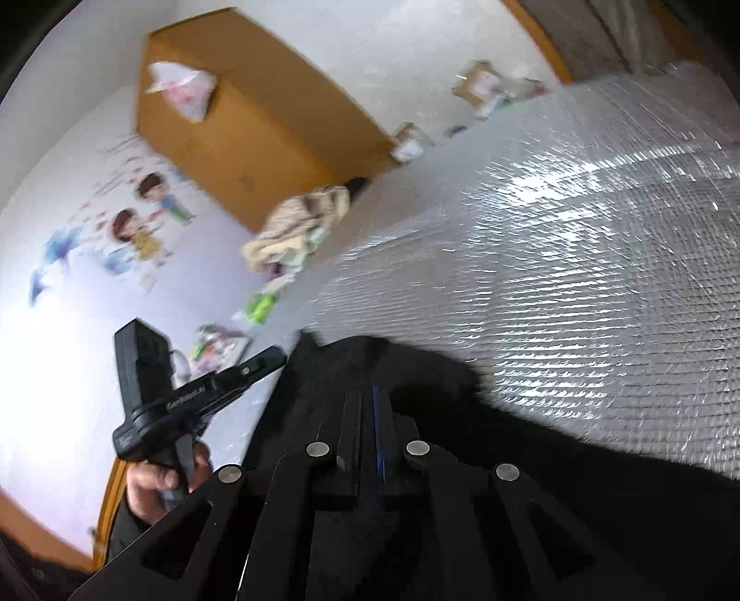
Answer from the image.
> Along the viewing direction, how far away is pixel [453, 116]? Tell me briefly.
109.4 centimetres, roughly.
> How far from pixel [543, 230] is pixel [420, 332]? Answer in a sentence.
It comes to 12.1 centimetres.
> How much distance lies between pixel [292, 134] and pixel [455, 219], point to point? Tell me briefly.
Approximately 102.7 centimetres.
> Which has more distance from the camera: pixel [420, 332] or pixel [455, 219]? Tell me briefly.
Looks like pixel [455, 219].
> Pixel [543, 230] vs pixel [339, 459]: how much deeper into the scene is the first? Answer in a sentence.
That's about 9.8 centimetres.
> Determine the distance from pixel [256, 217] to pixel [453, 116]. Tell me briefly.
About 119.6 centimetres apart.
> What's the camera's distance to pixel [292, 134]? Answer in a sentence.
The depth is 95.8 centimetres.
